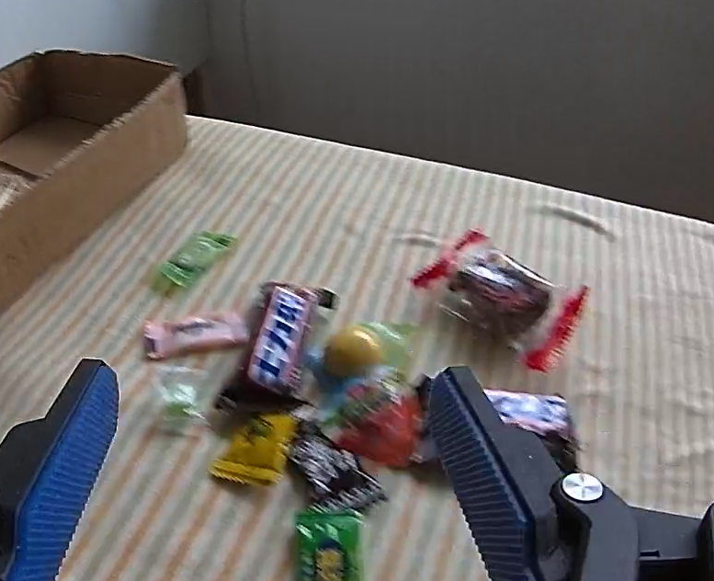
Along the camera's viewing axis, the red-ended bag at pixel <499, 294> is 10.6 inches out.
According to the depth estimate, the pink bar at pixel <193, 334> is 10.7 inches from the camera.
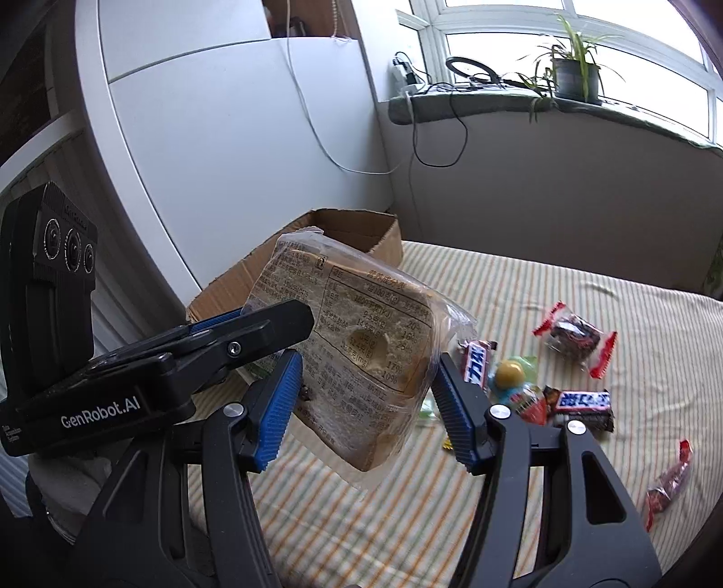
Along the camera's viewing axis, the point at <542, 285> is 11.3 inches out.
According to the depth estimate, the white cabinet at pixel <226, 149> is 14.1 inches from the camera.
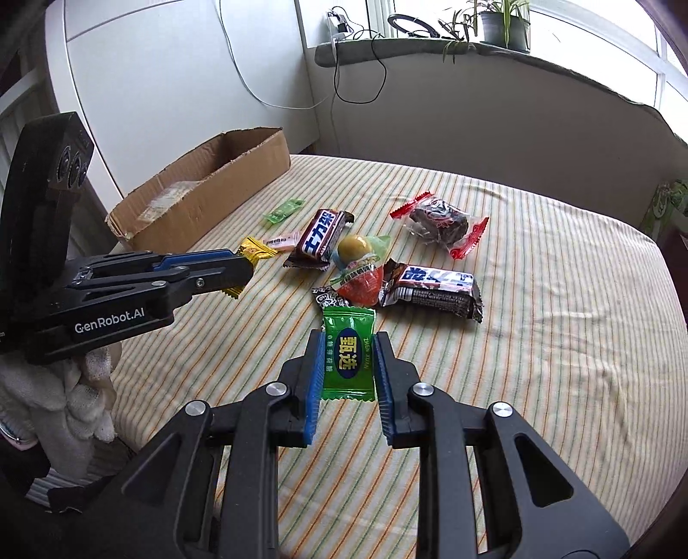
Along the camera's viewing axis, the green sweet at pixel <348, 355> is 4.5 inches out.
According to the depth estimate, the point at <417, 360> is 6.3 inches from the camera.
